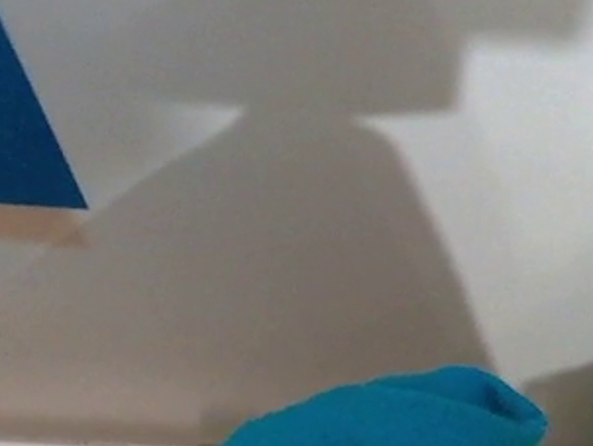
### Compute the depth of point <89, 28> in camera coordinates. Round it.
About 14 cm

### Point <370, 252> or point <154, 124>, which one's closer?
Point <154, 124>

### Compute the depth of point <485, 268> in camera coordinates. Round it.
About 19 cm

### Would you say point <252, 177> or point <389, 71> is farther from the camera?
Point <252, 177>

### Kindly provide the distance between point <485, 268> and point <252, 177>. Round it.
About 6 cm

